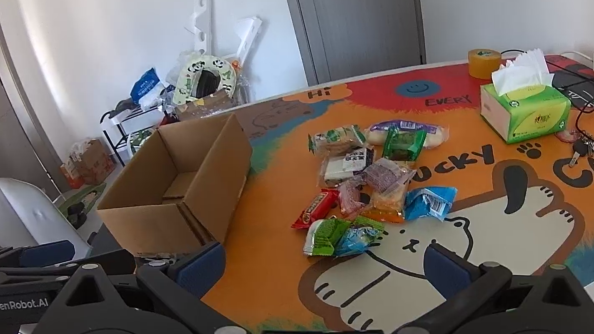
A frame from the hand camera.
[request] A crop window starts centred on the image; to move it farther from the box @ <178, 163>, should it slide right or left?
[reply] right
[request] Suppose a camera move to centre the yellow tape roll is too small. Which side of centre will the yellow tape roll still be on, left or right?
[reply] right
[request] A puck slides from the blue snack packet @ <428, 201> horizontally toward the left border of the image. Will it go over the image's central vertical line?
[reply] yes
[request] If paint floods the photo upward from the bottom, does the yellow tape roll stay clear of it longer than the blue snack packet @ <428, 201>?
[reply] yes
[request] When handing tools across in bottom-to-top image order, which of the yellow tape roll or the blue snack packet @ <428, 201> passes over last?
[reply] the yellow tape roll
